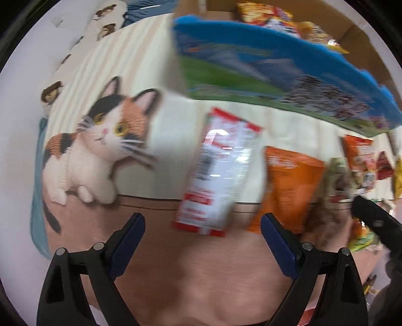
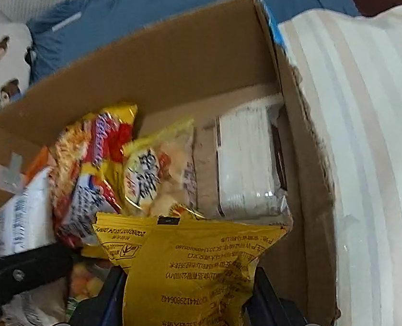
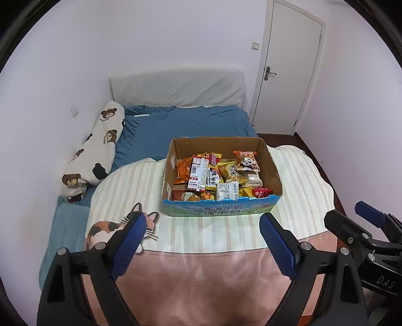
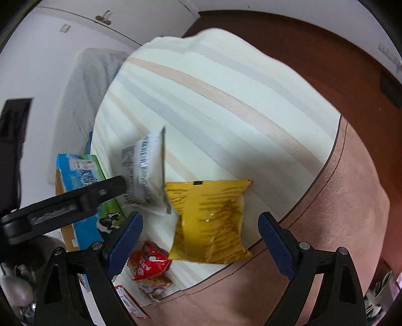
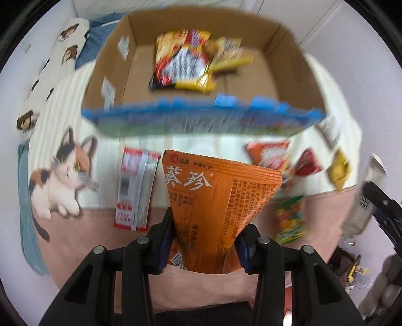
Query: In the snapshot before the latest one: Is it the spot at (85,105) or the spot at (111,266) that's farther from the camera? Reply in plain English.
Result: The spot at (85,105) is further.
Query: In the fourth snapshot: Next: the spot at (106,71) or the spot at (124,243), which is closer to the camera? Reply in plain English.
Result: The spot at (124,243) is closest.
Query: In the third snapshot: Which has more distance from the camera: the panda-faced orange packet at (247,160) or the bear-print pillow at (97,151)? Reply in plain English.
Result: The bear-print pillow is farther.
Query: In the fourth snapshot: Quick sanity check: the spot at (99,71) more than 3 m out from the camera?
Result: no
